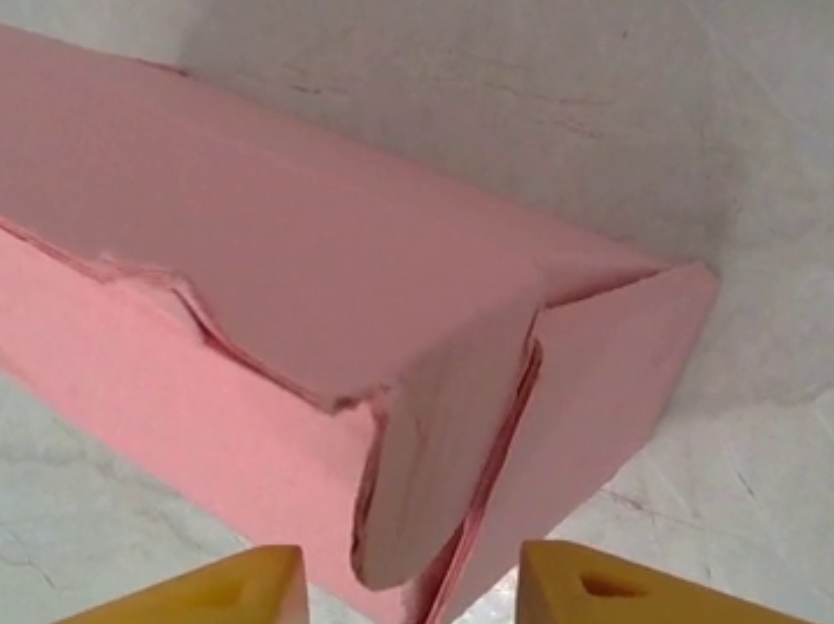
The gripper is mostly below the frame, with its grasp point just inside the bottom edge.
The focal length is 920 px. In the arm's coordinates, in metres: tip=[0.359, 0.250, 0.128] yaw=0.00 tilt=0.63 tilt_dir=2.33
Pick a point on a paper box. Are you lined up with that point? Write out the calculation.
Paper box: pixel (383, 364)
Where the gripper would land if lowered vertically: (473, 544)
Error right in the image ≈ 0.004 m
Error up in the image ≈ 0.026 m
Image right, in the arm's axes = (cos(yaw), sin(yaw)) = (cos(0.00), sin(0.00)) = (1.000, 0.000)
Image up, in the arm's axes = (-sin(yaw), cos(yaw)) = (0.000, 1.000)
Move = error right × image right + error up × image up = 0.004 × (1.000, 0.000) + 0.026 × (0.000, 1.000) = (0.004, 0.026) m
New position = tip + move = (0.359, 0.250) + (0.004, 0.026) = (0.363, 0.276) m
Distance to move = √(0.004² + 0.026²) = 0.026 m
Lined up (within 0.02 m)? 0.026 ≥ 0.02, so no
